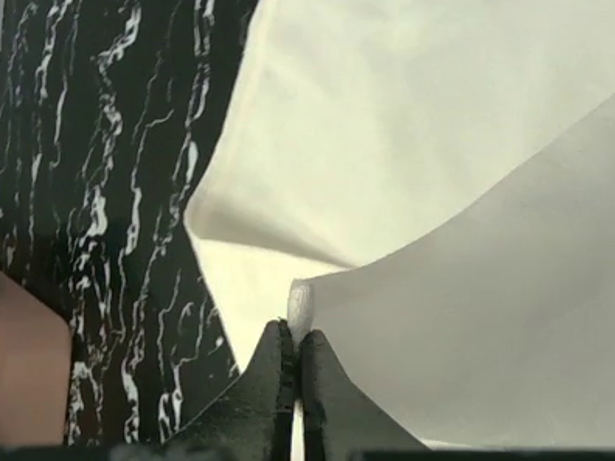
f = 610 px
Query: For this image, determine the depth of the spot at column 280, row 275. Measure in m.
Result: 0.336
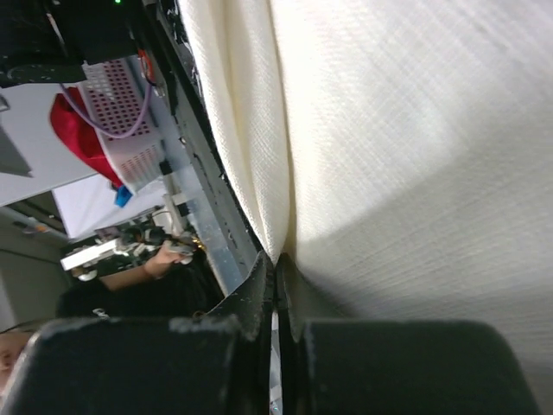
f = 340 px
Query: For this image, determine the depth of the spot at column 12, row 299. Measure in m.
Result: 3.295
